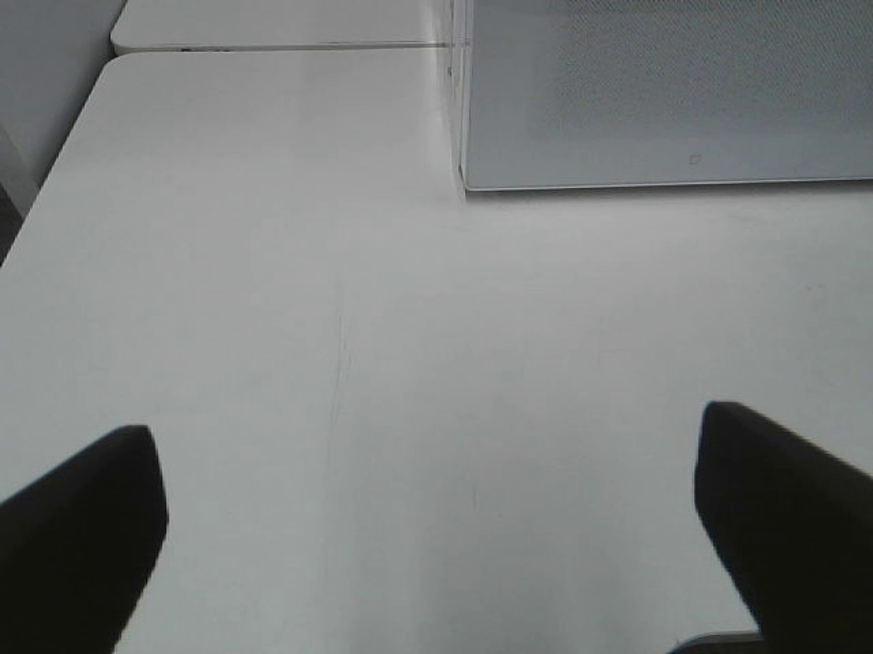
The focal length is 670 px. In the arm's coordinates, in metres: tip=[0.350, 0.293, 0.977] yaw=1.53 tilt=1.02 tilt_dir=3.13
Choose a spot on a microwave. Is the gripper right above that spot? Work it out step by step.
Microwave: at (574, 91)
Where the gripper would land: below the image
Gap right in the image ~ 0.098 m
Gap up in the image ~ 0.361 m
Image right, in the arm's axes = (cos(yaw), sin(yaw)) = (cos(1.53), sin(1.53)) = (0.041, 0.999)
Image up, in the arm's axes = (-sin(yaw), cos(yaw)) = (-0.999, 0.041)
Move = gap right * image right + gap up * image up = 0.098 * (0.041, 0.999) + 0.361 * (-0.999, 0.041) = (-0.357, 0.113) m
New position = tip + move = (0.350, 0.293) + (-0.357, 0.113) = (-0.007, 0.406) m
Length of the move = sqrt((-0.357)**2 + 0.113**2) = 0.374 m
Lined up (within 0.02 m)? 0.374 >= 0.02, so no
